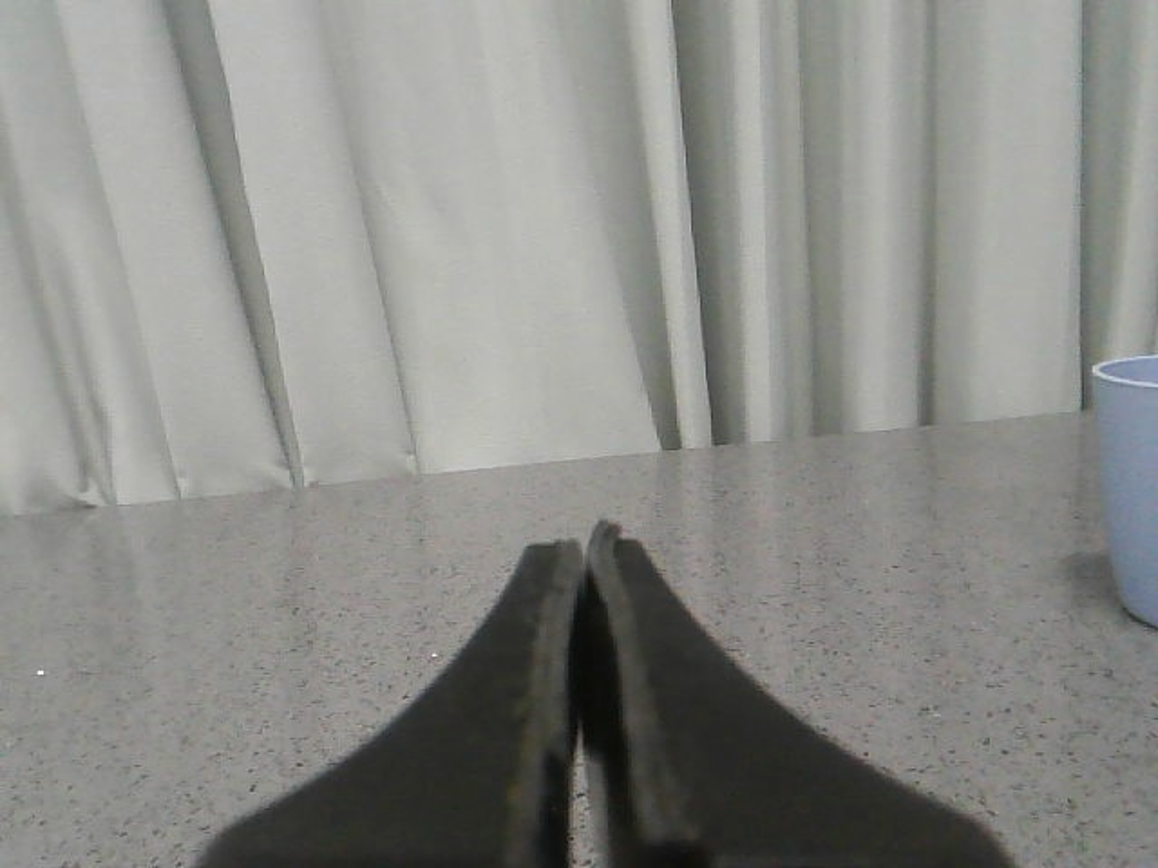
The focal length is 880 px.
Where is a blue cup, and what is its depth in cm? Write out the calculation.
Location: (1124, 380)
Edge pixels: (1125, 358), (1125, 608)
Apparent size = 608 - 358 = 250 px
Actual size ≈ 10.8 cm
Depth = focal length * actual size / apparent size = 880 * 10.8 / 250 = 38.0 cm
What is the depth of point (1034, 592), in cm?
41.4
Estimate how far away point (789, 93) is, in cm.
70.1
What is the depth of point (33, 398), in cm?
66.9
